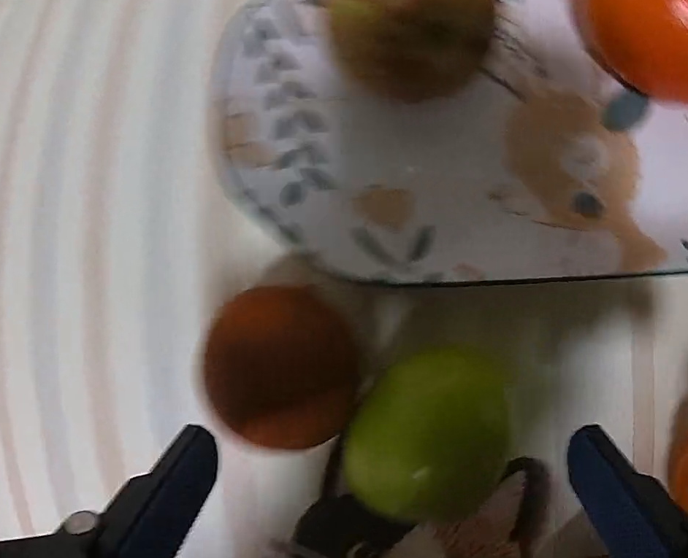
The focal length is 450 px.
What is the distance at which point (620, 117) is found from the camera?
15.8cm

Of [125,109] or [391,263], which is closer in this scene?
[391,263]

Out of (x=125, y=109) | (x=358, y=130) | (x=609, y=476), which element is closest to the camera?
(x=609, y=476)

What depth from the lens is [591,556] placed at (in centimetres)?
14.5

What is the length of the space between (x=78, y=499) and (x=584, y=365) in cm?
23.9

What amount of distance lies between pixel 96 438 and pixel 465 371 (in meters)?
0.164

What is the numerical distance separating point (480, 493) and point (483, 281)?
0.066m

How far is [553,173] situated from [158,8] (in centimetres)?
21.6

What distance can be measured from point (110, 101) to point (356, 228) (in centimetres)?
14.7

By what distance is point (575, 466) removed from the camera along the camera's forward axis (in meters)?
0.094

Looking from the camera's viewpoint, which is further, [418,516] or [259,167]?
[259,167]

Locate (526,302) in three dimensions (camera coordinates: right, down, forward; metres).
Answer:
(0.070, 0.009, 0.162)

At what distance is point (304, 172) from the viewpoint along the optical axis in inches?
6.39

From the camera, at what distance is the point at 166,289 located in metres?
0.176

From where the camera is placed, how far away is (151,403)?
0.564 feet

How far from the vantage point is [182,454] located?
0.303ft

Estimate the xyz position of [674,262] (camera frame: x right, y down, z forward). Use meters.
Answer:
(0.121, -0.008, 0.132)

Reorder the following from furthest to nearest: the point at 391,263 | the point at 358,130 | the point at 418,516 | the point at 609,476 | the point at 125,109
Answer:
the point at 125,109
the point at 358,130
the point at 391,263
the point at 418,516
the point at 609,476

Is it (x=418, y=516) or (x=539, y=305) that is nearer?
(x=418, y=516)

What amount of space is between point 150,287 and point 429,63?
13.8 cm

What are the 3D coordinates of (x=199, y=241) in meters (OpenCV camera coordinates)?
(-0.060, -0.016, 0.177)

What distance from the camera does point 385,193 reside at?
0.532 ft

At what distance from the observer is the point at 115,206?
7.21 inches
